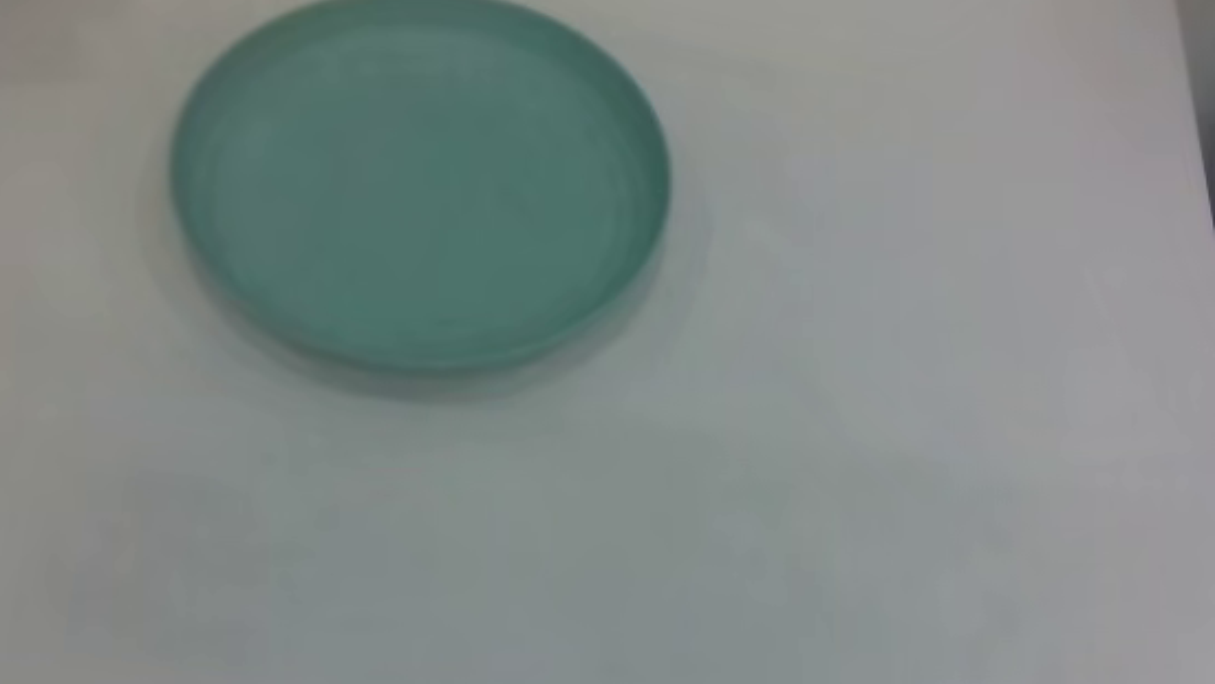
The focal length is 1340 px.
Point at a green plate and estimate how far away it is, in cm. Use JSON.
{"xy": [422, 179], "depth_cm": 56.6}
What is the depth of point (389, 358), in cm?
51.9
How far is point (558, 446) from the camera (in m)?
0.51
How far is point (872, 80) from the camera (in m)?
0.62
